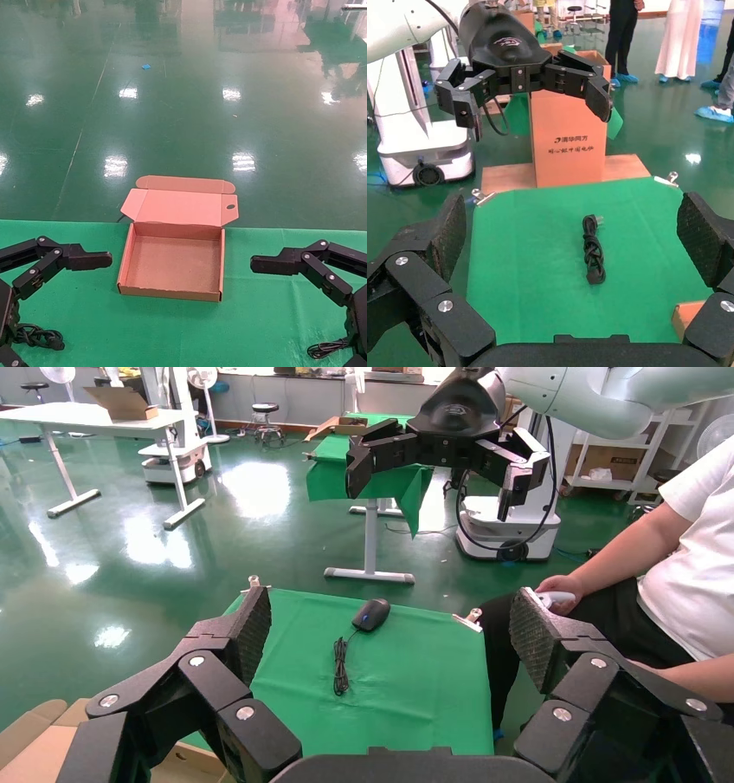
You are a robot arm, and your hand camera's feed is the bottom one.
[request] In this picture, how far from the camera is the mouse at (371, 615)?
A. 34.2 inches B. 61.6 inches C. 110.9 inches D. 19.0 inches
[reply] A
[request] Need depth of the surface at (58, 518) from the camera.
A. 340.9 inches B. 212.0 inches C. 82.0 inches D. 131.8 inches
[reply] D
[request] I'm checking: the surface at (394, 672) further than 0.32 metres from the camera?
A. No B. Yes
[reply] B
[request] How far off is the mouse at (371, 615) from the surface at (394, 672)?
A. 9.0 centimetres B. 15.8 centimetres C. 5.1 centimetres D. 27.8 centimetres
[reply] B
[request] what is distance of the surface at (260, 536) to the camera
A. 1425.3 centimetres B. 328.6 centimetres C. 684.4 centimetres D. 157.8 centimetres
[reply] B
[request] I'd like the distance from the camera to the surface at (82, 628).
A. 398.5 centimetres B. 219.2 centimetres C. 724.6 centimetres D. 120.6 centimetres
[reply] B
